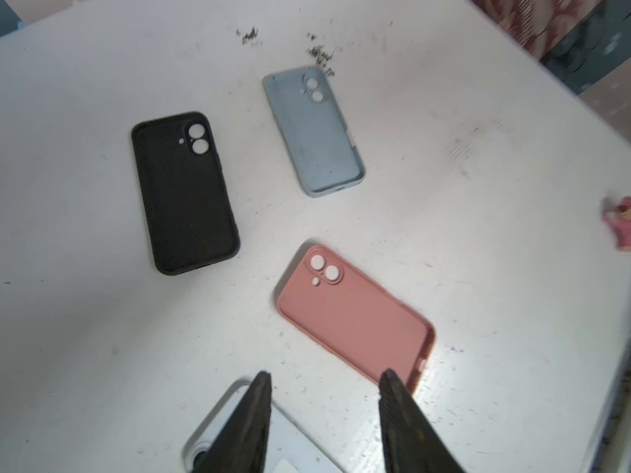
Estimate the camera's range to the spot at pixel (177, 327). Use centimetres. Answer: 23.6 cm
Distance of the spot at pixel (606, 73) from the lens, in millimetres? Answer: 395 mm
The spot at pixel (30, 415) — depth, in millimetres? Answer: 208 mm
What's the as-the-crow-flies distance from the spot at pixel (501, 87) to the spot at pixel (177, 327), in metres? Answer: 0.496 m
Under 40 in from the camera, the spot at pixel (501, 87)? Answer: yes
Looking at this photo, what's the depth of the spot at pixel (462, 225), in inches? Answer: 11.9 in
